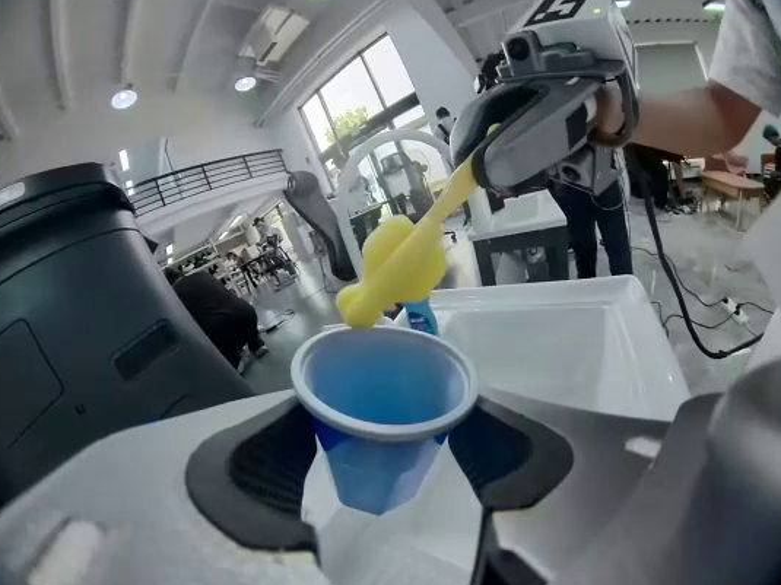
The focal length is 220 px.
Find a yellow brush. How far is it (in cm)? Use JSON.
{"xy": [402, 254], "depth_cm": 8.7}
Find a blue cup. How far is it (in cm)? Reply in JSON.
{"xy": [383, 393], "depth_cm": 11.8}
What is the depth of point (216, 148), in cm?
411.5
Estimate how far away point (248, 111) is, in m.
4.424
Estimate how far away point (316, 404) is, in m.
0.077
